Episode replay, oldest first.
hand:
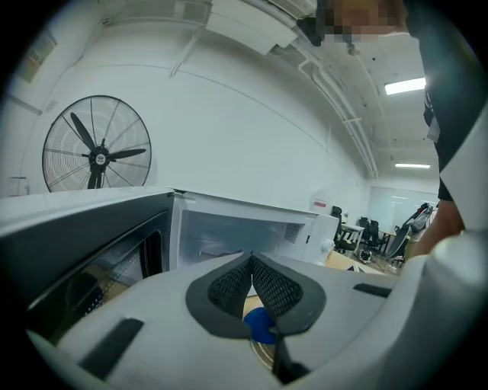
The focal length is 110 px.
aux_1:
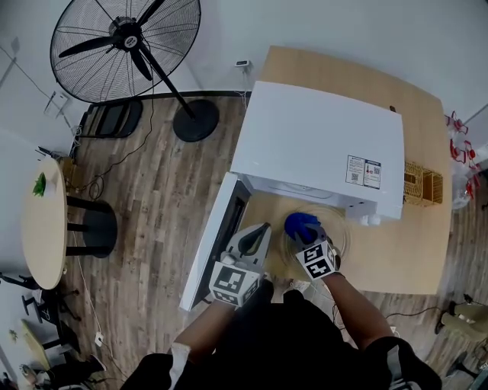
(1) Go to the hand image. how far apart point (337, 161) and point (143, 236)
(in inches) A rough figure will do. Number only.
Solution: 116
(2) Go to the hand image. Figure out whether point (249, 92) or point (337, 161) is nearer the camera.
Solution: point (249, 92)
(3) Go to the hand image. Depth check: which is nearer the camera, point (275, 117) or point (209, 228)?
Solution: point (209, 228)
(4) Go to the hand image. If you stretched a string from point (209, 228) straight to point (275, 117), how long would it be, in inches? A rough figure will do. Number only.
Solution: 60
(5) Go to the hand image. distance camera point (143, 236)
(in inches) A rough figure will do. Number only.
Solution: 3
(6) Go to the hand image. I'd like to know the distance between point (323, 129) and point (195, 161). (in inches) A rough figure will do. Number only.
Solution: 91
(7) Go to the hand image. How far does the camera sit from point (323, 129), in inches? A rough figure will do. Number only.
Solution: 71
